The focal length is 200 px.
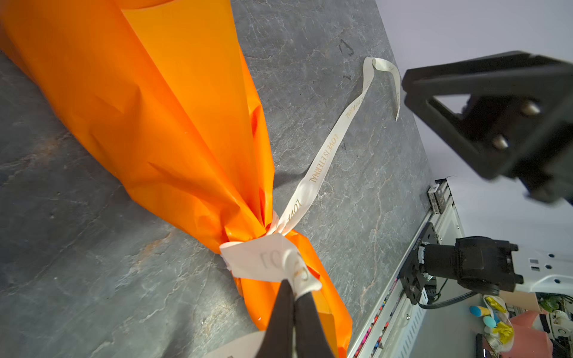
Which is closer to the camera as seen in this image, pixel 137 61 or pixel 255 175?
pixel 137 61

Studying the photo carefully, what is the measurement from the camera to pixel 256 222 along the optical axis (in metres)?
0.167

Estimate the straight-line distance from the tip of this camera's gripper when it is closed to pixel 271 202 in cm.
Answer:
9.1

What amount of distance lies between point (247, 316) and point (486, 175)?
0.781 ft

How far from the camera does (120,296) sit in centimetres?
15.7

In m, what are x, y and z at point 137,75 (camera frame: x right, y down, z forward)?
(-0.089, -0.055, 0.117)

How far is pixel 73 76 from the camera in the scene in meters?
0.114

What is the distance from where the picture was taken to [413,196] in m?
0.486

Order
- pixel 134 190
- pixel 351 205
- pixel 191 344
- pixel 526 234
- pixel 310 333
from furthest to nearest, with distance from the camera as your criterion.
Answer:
pixel 526 234 > pixel 351 205 > pixel 191 344 > pixel 134 190 > pixel 310 333

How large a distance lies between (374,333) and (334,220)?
0.618 feet

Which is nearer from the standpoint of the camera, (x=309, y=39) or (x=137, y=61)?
(x=137, y=61)

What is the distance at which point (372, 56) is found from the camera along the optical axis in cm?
47.4

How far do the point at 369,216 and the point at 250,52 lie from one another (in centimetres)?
31.3

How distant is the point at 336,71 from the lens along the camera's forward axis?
37.8cm

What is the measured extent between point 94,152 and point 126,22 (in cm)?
8.4

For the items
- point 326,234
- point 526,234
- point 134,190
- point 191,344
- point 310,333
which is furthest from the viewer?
point 526,234

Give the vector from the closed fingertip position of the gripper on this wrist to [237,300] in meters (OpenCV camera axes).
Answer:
(-0.053, 0.069, 0.114)

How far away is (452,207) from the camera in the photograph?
25.13 inches

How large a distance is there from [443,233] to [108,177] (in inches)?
27.73

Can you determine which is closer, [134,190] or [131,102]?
[131,102]

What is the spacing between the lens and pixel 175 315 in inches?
6.91

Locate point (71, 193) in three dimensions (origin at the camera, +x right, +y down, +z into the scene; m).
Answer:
(-0.163, 0.012, 0.151)

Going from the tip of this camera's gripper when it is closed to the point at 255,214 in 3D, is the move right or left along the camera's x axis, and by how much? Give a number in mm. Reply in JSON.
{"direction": "left", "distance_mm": 27}

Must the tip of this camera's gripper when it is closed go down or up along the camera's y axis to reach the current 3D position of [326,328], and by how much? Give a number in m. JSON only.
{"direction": "down", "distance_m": 0.061}

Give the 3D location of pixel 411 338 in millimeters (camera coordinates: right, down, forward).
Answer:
(231, 288, 381)

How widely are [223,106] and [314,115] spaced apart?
204mm

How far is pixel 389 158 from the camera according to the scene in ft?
1.454
